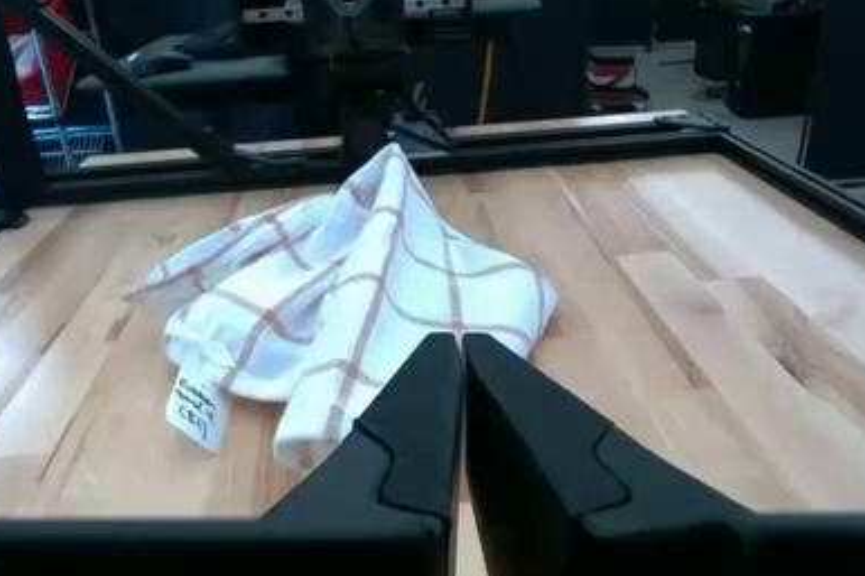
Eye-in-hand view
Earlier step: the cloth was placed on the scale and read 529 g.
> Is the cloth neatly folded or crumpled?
Crumpled
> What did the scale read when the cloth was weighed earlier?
529 g
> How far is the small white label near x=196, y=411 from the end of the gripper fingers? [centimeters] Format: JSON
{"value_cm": 31.1}
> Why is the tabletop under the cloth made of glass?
The tabletop isn't glass; it has a wood surface.
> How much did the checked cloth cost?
I can't tell the cloth's price from the photo.
